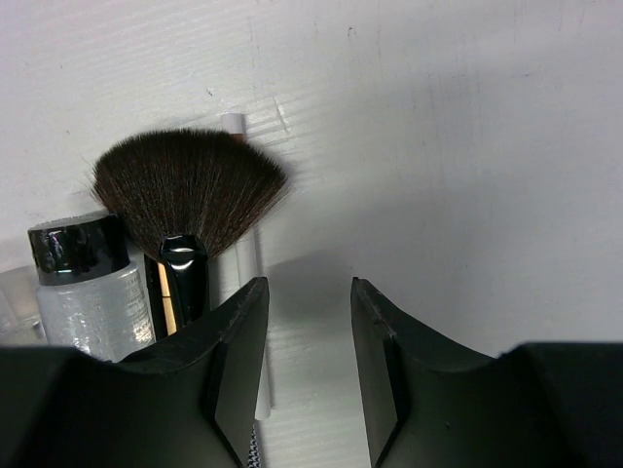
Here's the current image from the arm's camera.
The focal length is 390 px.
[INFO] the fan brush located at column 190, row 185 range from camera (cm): 14.2
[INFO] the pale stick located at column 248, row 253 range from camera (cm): 15.5
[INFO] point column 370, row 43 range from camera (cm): 13.7
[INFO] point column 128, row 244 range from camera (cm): 15.1
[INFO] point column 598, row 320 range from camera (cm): 15.4
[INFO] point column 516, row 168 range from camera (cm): 14.3
